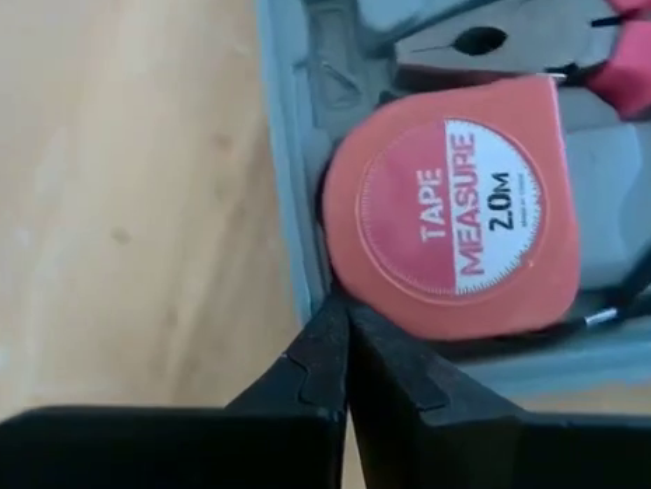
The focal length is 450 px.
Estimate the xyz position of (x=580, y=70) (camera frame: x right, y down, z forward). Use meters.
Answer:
(0.065, -0.044, 0.120)

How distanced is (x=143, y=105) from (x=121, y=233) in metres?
0.038

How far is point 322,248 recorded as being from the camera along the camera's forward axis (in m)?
0.110

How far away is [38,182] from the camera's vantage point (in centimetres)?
12.7

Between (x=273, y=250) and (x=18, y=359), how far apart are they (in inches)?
3.14

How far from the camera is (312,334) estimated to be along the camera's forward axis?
86mm

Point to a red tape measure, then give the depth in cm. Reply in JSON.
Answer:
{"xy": [457, 202], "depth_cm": 10.1}

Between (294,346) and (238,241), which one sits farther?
(238,241)

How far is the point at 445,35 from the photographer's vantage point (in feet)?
0.409

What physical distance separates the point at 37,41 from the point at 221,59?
0.057 meters

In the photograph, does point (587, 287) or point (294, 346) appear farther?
point (587, 287)

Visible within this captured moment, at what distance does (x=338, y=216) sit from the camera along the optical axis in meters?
0.104

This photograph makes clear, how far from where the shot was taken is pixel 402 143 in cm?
10.5

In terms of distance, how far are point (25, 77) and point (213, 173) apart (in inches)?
2.53

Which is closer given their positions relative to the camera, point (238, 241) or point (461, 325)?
point (461, 325)

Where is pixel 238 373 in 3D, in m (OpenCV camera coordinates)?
(-0.025, 0.036, 0.125)

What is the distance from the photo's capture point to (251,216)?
129 mm

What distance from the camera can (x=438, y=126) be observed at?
0.105m
